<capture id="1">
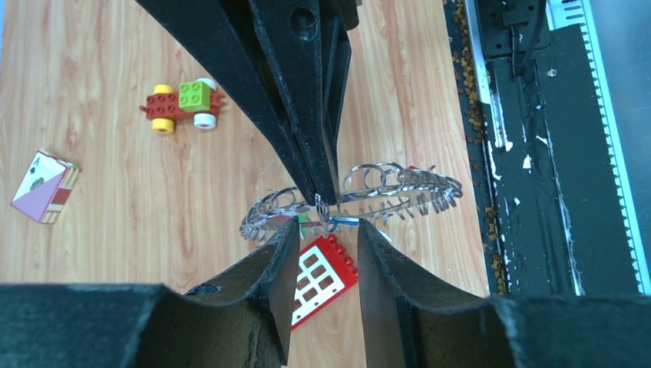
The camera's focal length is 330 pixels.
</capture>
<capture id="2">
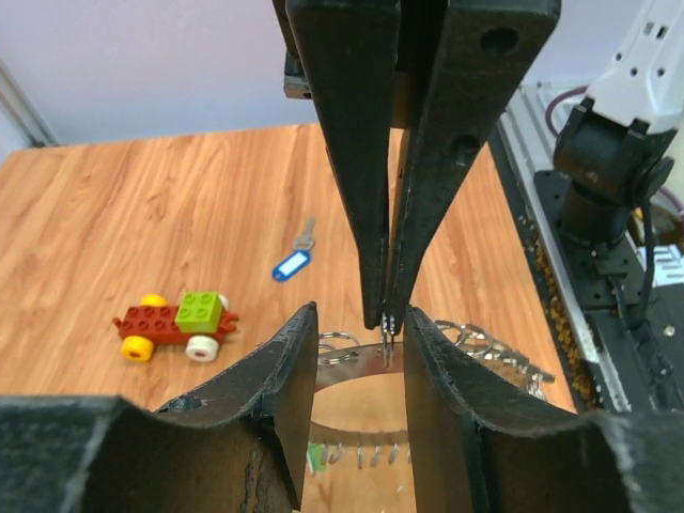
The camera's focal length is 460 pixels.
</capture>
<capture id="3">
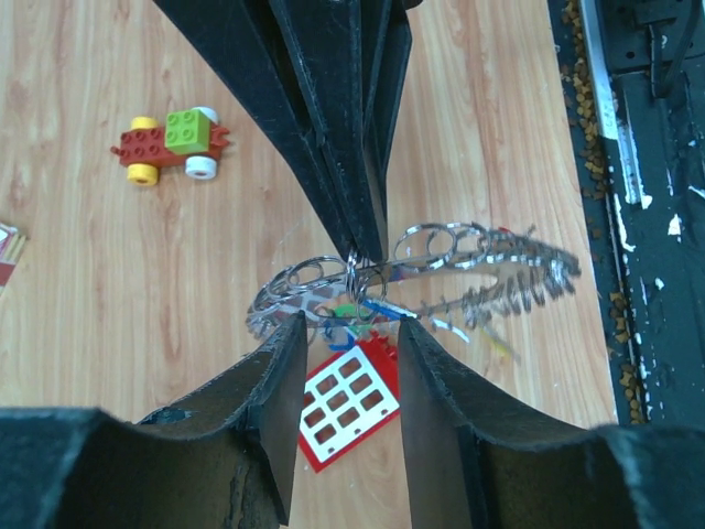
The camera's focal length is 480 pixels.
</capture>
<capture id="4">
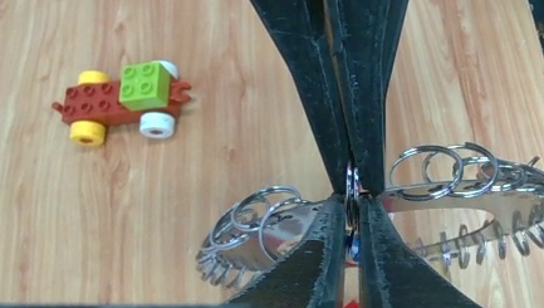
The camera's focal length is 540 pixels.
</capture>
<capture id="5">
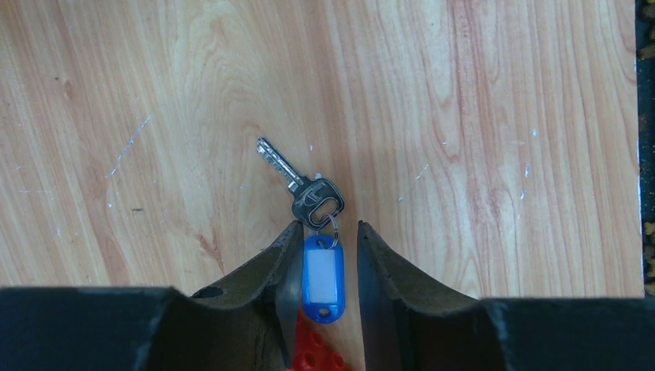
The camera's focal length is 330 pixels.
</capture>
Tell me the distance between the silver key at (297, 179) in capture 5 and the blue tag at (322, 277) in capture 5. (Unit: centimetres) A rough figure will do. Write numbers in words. Five centimetres.
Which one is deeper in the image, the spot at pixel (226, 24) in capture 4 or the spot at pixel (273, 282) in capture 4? The spot at pixel (226, 24) in capture 4.
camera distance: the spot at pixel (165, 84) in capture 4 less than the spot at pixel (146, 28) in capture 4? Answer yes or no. Yes.
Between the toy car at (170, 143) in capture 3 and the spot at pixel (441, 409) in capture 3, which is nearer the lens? The spot at pixel (441, 409) in capture 3.
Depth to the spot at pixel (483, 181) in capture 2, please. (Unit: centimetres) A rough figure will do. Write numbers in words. Fifty-six centimetres.
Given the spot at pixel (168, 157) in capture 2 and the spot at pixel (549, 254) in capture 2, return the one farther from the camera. The spot at pixel (168, 157) in capture 2.
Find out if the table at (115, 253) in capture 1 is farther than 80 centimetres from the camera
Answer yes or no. No.
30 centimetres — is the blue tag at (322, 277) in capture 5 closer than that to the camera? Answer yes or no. Yes.
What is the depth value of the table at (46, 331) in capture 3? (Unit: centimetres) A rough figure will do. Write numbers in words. Forty-seven centimetres.
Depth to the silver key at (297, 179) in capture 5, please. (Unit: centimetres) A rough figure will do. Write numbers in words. Sixteen centimetres.
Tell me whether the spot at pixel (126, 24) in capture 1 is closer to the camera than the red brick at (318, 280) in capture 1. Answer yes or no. No.
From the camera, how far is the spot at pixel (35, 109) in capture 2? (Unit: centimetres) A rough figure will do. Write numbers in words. Seventy-five centimetres.
